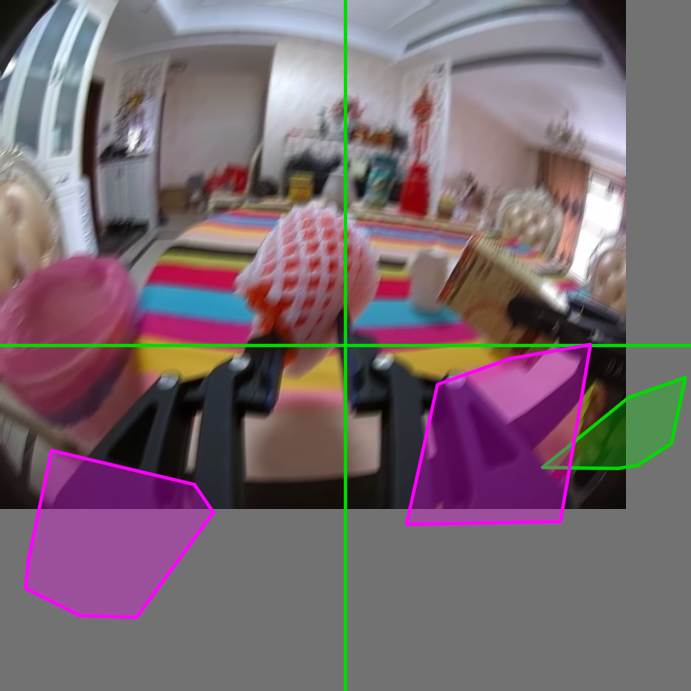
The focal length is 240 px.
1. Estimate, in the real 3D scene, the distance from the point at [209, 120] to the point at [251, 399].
roughly 418 cm
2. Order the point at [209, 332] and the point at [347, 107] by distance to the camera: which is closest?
the point at [209, 332]
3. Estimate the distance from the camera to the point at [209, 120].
roughly 318 cm
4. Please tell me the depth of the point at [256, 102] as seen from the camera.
roughly 320 cm
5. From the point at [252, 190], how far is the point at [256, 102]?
roughly 181 cm
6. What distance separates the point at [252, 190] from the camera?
roughly 262 cm
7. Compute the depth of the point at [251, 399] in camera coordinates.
roughly 6 cm
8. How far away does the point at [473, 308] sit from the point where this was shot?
roughly 14 cm
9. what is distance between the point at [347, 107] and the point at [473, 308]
roughly 292 cm
